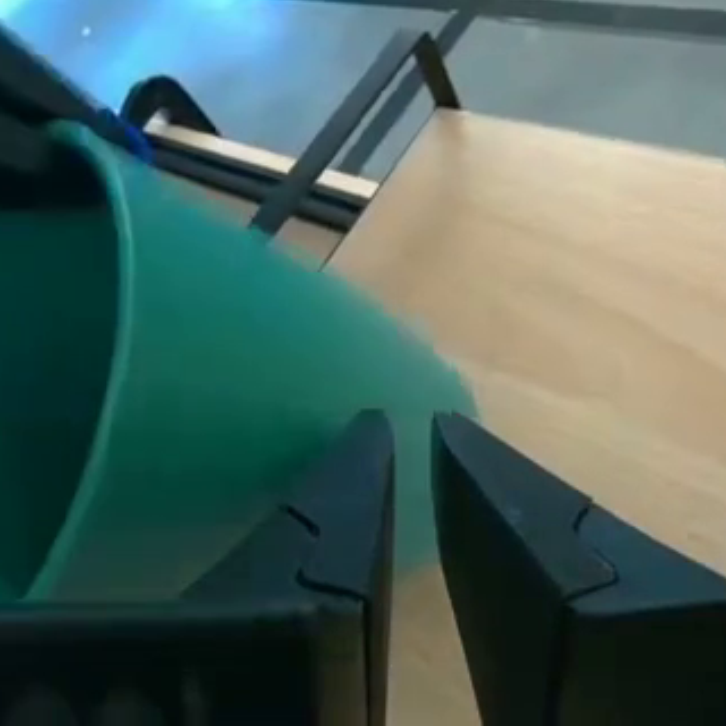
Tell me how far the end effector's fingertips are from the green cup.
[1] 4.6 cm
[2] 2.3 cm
[1] 4.6 cm
